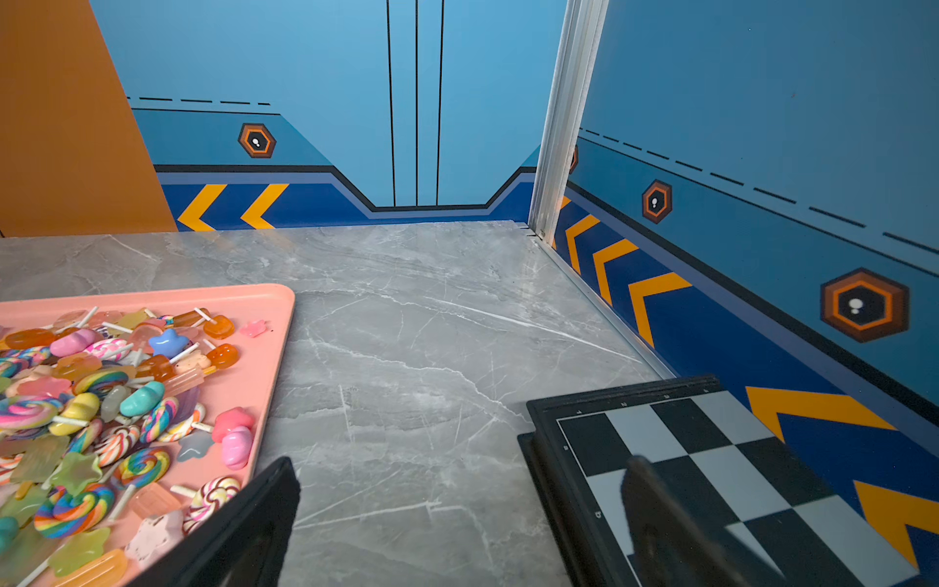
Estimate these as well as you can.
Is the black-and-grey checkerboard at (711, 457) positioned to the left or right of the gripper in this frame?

right

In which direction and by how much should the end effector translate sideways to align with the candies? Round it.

left: 0.23 m

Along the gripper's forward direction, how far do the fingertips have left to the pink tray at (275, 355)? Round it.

0.17 m

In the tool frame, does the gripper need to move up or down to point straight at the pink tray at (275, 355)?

down

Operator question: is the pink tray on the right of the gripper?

no

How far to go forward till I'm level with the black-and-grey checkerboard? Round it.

0.08 m

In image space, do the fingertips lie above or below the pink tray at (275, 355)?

below

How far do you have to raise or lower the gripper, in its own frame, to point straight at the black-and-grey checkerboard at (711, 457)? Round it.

down: 0.09 m

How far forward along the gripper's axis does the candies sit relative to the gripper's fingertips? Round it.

0.10 m

